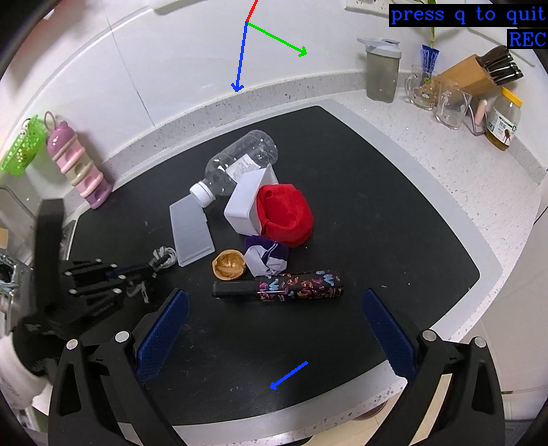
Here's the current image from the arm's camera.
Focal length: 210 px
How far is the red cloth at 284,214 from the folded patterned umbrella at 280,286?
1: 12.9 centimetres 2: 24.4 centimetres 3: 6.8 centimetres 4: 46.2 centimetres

3

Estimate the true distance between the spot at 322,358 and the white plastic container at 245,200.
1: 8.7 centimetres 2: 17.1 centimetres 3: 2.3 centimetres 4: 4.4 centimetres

2

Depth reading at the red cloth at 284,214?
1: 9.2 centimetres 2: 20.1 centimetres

2

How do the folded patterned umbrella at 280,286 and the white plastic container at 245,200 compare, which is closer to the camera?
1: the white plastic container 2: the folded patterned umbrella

2

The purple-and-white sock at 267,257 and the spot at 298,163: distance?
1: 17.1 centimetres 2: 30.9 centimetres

1

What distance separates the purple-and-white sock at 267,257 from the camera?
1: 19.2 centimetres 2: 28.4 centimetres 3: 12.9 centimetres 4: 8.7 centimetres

1

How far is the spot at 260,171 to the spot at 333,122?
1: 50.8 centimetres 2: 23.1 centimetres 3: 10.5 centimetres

2

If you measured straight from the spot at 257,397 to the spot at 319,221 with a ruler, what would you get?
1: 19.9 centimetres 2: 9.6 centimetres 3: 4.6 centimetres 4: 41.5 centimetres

1

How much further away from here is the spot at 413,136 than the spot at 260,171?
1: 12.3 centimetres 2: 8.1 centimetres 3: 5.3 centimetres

2

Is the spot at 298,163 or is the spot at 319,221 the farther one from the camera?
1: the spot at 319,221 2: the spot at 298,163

2

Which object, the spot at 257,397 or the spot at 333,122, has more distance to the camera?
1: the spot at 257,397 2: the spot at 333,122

2

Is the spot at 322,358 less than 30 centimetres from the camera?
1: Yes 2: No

1

